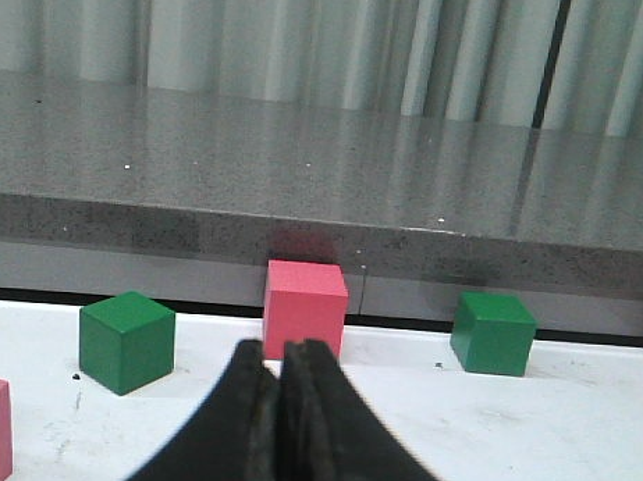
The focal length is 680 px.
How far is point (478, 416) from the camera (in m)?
0.48
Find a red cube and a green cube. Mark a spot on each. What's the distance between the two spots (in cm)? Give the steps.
Red cube: pixel (305, 305), depth: about 51.1 cm
Green cube: pixel (125, 351), depth: about 45.1 cm
Gap in the image plane: about 12.2 cm
Depth gap = 51.1 - 45.1 = 6.0 cm
Distance = sqrt(gap in the image plane^2 + depth gap^2) = sqrt(12.2^2 + 6.0^2) = 13.6 cm
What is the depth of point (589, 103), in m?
1.21
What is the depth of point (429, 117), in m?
1.18
